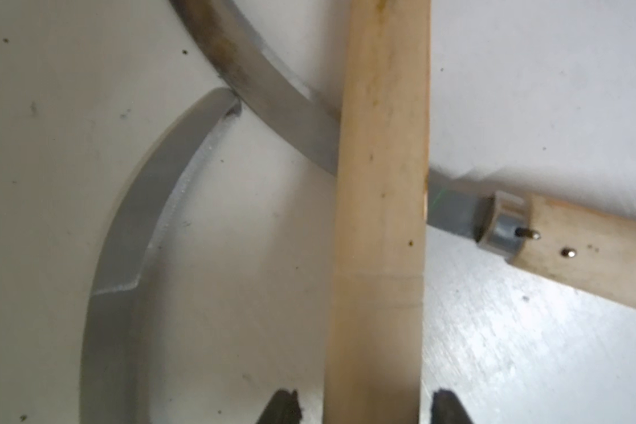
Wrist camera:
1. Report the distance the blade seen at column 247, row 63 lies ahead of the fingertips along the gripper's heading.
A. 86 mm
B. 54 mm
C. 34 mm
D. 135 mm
B. 54 mm
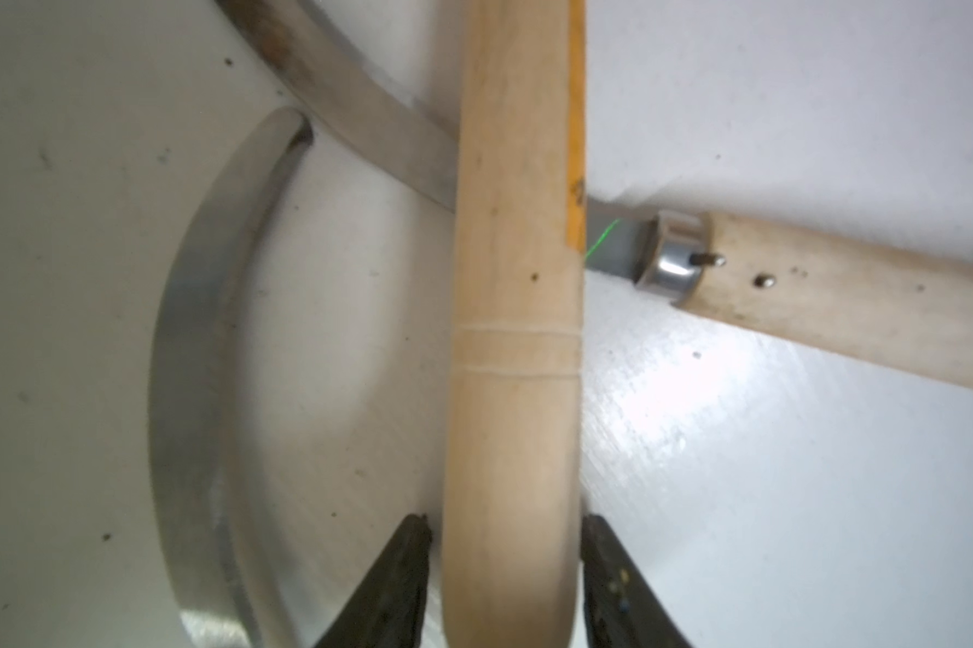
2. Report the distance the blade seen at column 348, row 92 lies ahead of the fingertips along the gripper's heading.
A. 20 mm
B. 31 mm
B. 31 mm
